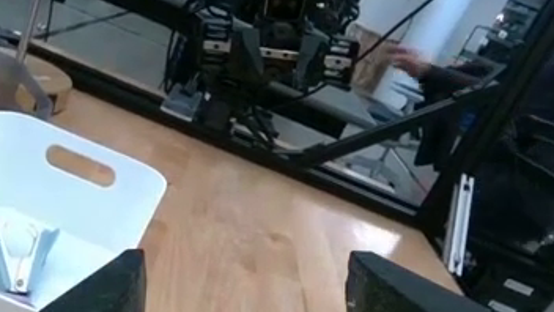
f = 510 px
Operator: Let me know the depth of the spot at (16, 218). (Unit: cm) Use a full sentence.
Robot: The spot at (16, 218) lies at roughly 37.2 centimeters from the camera.
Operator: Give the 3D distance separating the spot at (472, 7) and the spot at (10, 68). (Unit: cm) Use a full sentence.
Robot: The distance from the spot at (472, 7) to the spot at (10, 68) is 356.0 centimeters.
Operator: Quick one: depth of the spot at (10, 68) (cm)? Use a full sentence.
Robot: The z-distance from the camera to the spot at (10, 68) is 47.2 centimeters.
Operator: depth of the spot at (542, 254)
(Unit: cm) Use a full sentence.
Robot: In camera coordinates, the spot at (542, 254) has a depth of 88.9 centimeters.
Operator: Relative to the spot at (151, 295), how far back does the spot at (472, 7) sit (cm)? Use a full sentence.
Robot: The spot at (472, 7) is farther from the camera than the spot at (151, 295) by 320.2 centimeters.
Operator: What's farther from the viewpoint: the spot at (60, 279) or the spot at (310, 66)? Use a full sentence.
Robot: For the spot at (60, 279) versus the spot at (310, 66), the deeper object is the spot at (310, 66).
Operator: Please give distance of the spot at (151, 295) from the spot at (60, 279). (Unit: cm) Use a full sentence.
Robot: The spot at (60, 279) lies at a distance from the spot at (151, 295) of about 7.1 centimeters.
